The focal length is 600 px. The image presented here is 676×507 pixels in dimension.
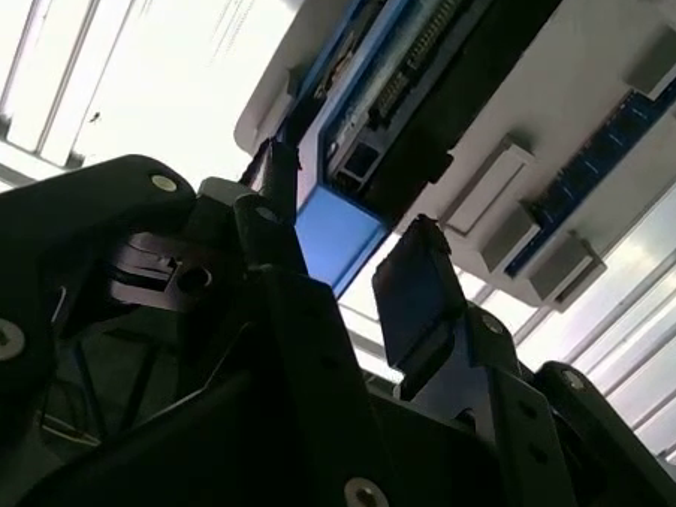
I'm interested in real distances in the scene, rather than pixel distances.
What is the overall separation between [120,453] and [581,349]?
370 mm

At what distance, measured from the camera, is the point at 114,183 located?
3.83 inches

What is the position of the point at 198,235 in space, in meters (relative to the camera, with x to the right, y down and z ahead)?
(-0.025, -0.003, 0.106)

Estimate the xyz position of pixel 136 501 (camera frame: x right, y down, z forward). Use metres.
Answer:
(-0.021, 0.026, 0.060)

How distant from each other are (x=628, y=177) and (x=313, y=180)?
0.751 ft

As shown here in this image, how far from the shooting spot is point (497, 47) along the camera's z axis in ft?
0.44

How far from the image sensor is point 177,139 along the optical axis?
304mm

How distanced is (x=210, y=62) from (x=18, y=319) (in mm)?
241

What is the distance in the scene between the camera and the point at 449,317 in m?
0.12

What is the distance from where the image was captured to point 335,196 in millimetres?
147

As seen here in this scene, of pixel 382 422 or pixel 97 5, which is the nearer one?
pixel 382 422

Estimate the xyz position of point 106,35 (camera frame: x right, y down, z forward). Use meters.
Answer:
(-0.110, -0.104, 0.276)

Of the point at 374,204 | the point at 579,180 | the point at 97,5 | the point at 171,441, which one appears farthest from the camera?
the point at 579,180

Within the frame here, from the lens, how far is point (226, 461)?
69 mm

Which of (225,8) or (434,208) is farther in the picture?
(434,208)

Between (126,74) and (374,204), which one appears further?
(126,74)

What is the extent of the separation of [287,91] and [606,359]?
269mm

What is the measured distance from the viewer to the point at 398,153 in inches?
5.74

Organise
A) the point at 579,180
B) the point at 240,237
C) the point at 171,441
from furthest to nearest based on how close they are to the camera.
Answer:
the point at 579,180 → the point at 240,237 → the point at 171,441

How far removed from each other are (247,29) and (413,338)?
0.20 metres

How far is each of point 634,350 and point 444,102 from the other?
31.2 centimetres

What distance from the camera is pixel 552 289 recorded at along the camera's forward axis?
323 millimetres

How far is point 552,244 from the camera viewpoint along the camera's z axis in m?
0.33
